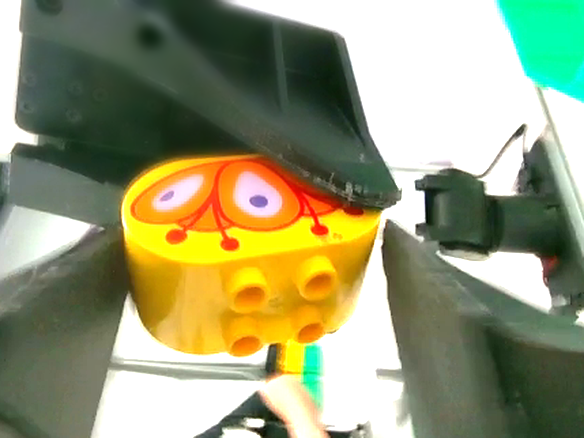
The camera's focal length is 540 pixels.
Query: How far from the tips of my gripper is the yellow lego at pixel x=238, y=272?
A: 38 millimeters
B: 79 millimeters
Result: A
